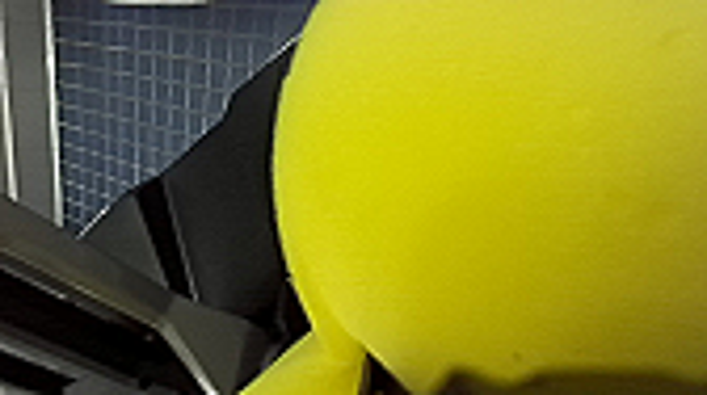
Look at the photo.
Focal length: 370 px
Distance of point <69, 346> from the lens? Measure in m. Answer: roughly 0.259 meters
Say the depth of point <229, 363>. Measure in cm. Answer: roughly 30.3 centimeters
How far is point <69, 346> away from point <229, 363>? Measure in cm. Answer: roughly 11.4 centimeters
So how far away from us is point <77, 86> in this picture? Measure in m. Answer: roughly 0.908 meters
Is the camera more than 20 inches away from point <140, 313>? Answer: no
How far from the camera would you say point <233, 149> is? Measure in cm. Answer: roughly 42.4 centimeters
